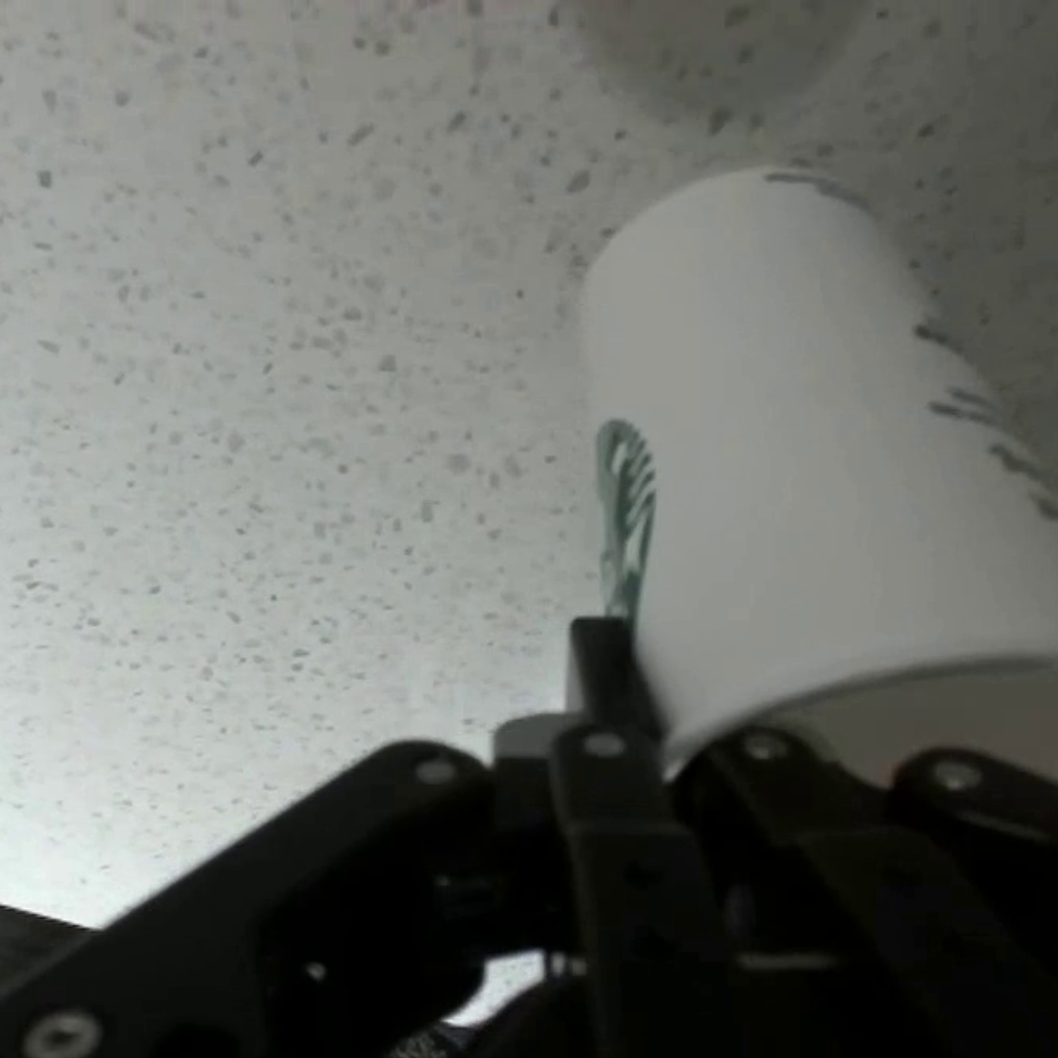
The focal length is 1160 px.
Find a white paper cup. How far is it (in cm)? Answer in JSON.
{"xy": [862, 587], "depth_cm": 13.0}
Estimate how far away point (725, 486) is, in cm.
14.7
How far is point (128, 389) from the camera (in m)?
0.268
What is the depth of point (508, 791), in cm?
12.6
